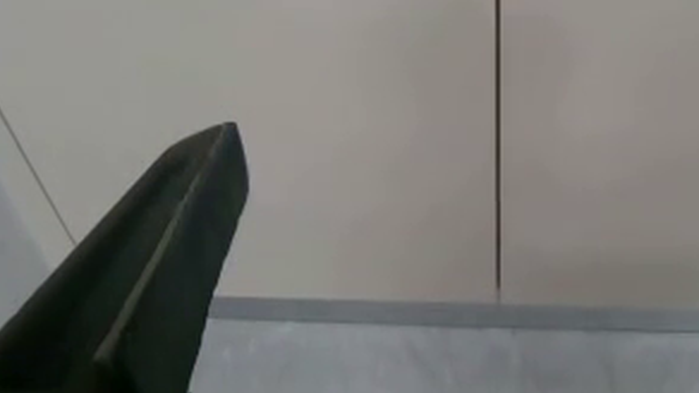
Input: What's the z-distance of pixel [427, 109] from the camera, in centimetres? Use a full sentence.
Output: The camera sees pixel [427, 109] at a depth of 58.0 centimetres.
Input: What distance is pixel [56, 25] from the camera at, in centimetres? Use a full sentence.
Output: In camera coordinates, pixel [56, 25] has a depth of 58.7 centimetres.
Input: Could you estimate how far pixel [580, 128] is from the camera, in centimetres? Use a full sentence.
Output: Pixel [580, 128] lies at roughly 56.8 centimetres from the camera.
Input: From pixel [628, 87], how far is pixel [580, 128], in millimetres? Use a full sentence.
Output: A straight line from pixel [628, 87] to pixel [580, 128] would be 51 millimetres long.
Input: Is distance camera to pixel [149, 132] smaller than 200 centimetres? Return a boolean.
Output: True
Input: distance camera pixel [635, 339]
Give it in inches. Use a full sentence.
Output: Relative to the camera, pixel [635, 339] sits at a depth of 32.2 inches.
